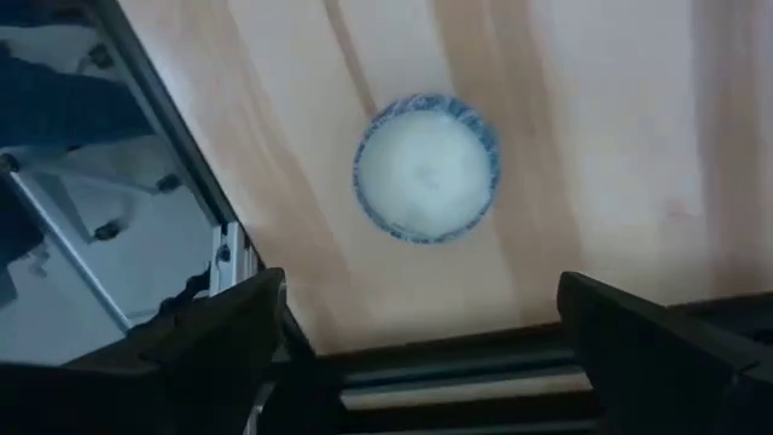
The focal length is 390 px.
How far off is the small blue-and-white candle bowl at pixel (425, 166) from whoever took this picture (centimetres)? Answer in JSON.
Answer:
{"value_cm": 18.2}
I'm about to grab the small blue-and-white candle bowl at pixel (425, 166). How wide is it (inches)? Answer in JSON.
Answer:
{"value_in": 2.7}
